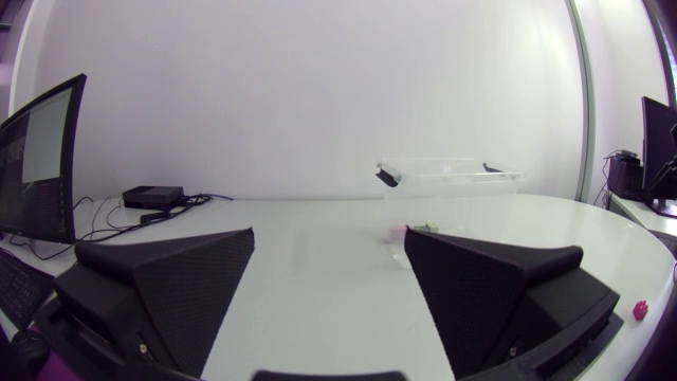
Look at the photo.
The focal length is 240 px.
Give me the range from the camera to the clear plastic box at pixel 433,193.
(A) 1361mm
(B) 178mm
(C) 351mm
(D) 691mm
C
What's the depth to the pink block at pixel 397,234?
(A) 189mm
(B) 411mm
B
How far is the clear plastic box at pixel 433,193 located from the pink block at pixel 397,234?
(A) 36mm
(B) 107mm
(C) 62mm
B
